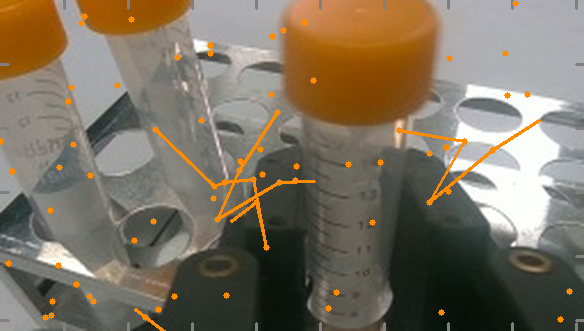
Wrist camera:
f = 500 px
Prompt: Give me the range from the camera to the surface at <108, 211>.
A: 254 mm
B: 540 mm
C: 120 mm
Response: C

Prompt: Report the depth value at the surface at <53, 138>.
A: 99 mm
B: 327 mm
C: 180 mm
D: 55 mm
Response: A

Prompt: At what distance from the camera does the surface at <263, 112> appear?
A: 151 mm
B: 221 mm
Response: A

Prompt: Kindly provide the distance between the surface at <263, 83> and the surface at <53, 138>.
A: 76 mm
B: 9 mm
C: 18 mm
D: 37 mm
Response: A

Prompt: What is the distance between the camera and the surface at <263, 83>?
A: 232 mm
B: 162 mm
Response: B

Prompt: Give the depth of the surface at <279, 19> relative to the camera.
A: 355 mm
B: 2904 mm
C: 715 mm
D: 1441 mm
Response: A

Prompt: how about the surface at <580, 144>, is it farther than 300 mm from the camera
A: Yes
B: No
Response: B

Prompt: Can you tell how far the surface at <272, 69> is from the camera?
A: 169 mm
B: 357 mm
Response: A

